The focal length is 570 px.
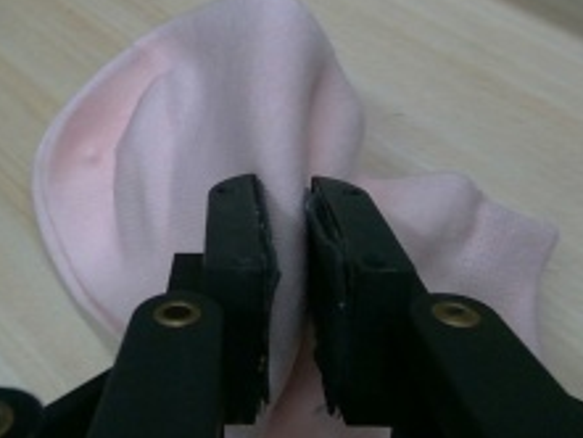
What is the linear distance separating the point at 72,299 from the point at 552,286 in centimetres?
12.3

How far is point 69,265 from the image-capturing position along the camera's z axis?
153mm

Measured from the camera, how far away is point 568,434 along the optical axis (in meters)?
0.054

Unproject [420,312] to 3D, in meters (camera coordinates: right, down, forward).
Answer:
(0.016, 0.011, 0.073)

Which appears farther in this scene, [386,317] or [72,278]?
[72,278]

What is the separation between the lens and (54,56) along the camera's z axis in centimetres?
18.2

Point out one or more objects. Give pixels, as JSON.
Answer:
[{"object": "pale pink sock", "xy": [204, 138]}]

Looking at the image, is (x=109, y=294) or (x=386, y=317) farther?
(x=109, y=294)

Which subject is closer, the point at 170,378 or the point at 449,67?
the point at 170,378

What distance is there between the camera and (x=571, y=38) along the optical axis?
16.9 centimetres

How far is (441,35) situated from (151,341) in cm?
14.1

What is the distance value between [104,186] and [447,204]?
93 millimetres

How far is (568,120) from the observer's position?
0.161m

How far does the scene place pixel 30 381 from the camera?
0.481 ft

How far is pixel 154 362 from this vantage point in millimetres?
62

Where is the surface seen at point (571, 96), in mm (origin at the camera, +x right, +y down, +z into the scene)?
(76, -34, 163)

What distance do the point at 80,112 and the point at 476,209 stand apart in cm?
11.4

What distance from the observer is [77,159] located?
0.536 feet
